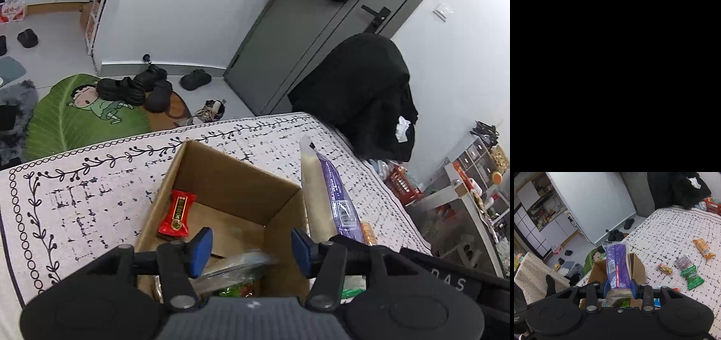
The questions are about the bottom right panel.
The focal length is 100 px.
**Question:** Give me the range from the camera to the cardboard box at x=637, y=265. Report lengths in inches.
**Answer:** Looks like 10.0 inches.

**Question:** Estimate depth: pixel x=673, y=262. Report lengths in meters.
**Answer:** The camera is 0.293 meters from pixel x=673, y=262.

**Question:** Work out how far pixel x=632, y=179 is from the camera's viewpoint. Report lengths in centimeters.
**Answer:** Roughly 105.9 centimeters from the viewpoint.

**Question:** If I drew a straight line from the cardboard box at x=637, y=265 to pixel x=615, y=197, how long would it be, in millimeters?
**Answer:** About 1370 millimeters.

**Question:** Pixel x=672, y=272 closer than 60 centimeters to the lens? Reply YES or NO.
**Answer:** YES.

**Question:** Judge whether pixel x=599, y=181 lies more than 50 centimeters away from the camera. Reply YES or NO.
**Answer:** YES.

